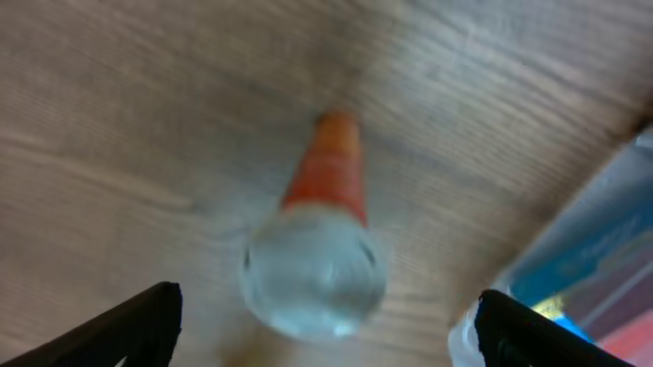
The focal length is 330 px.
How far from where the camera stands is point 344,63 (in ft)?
0.600

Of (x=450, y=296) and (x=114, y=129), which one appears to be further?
(x=450, y=296)

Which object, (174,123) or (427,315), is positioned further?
(427,315)

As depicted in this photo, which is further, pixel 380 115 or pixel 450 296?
pixel 450 296

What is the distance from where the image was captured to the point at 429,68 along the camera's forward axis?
0.180 metres

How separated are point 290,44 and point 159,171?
11.8 cm

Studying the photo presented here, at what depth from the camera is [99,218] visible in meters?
0.234

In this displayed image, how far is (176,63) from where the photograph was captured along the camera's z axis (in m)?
0.190

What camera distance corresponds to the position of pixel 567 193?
20.1cm

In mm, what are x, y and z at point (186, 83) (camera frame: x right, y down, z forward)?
(-83, -60, 193)

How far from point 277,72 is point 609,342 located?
22.0 cm

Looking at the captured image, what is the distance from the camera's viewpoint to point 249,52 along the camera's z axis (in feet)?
0.605

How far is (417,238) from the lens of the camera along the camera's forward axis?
220 millimetres

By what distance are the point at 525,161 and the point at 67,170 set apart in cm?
29.5

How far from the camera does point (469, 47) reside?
0.175m

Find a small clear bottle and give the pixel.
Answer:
(325, 259)

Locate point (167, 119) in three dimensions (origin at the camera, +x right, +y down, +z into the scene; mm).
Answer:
(-98, -40, 203)
